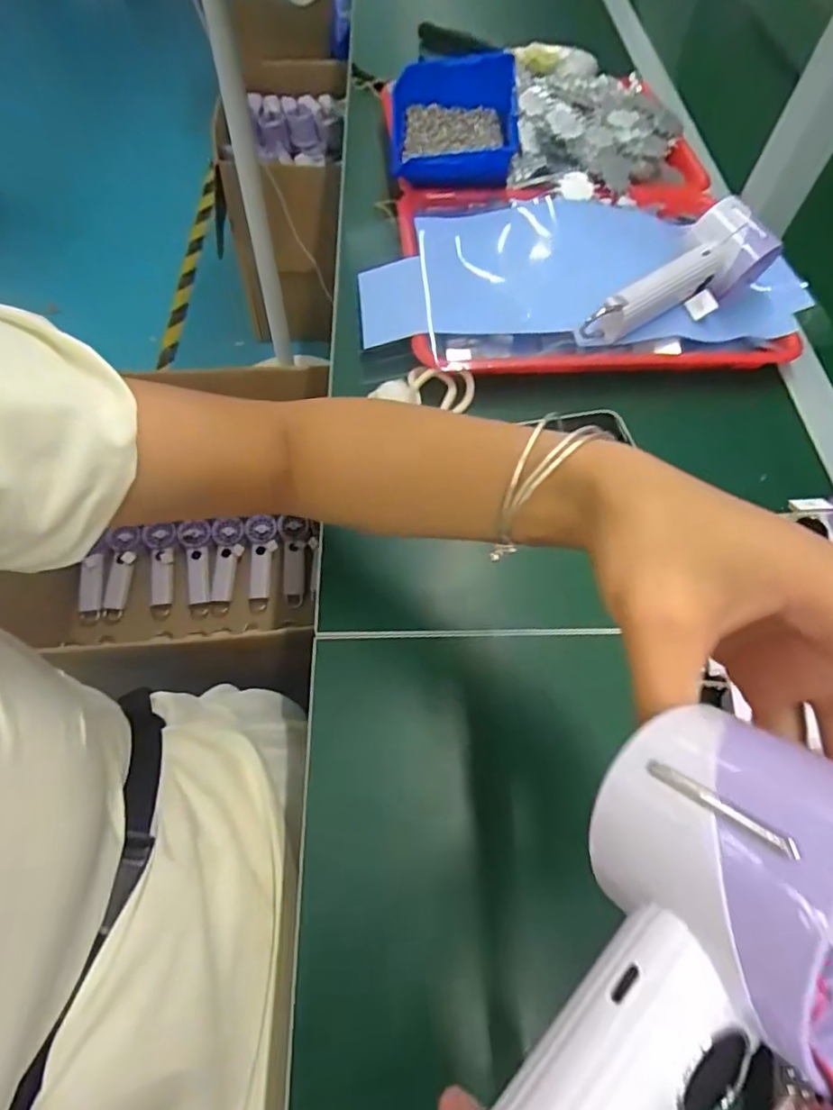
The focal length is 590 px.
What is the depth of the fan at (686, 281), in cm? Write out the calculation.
Endpoints: (580, 346), (742, 202)
Physical span ≈ 18.3 cm
Apparent span = sqrt((742 - 580)^2 + (346 - 202)^2) = 217 px
Depth = focal length * physical span / apparent span = 590 * 18.3 / 217 = 49.8 cm
